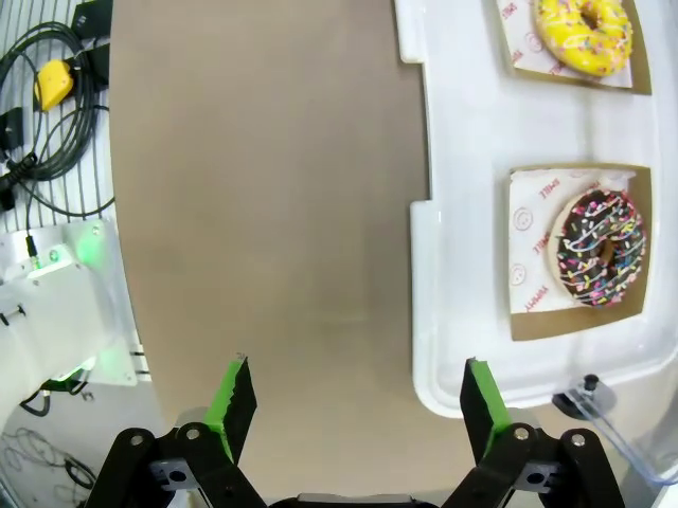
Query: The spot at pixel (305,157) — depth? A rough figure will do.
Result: 28cm
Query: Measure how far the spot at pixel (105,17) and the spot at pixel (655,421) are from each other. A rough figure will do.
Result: 88cm
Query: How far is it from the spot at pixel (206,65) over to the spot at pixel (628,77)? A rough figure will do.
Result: 36cm
